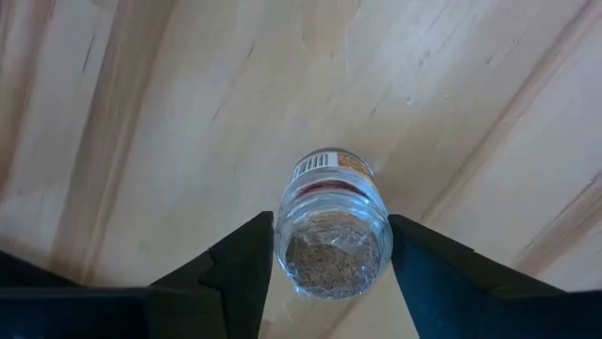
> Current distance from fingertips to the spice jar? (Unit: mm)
21 mm
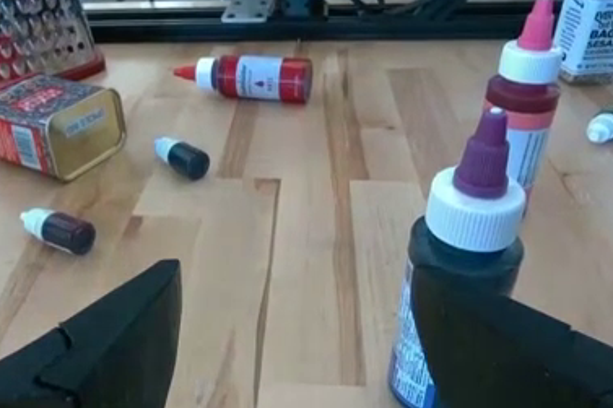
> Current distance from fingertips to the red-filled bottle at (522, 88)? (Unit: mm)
206 mm
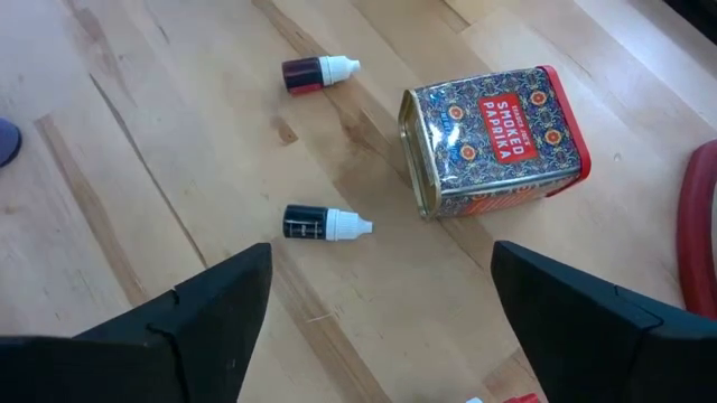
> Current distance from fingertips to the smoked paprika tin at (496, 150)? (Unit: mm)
103 mm
